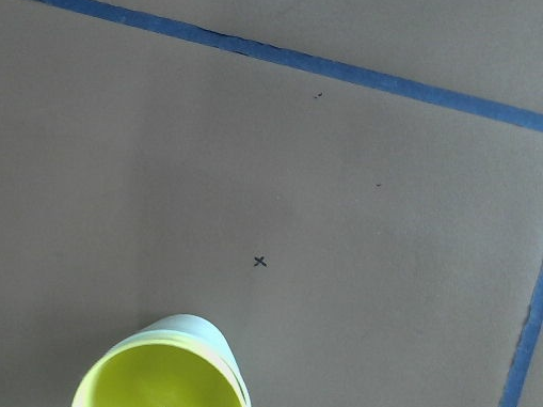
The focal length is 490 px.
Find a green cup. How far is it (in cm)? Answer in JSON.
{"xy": [162, 405], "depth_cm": 29.5}
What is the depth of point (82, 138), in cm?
30.7
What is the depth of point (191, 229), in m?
0.304
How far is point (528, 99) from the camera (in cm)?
29.1
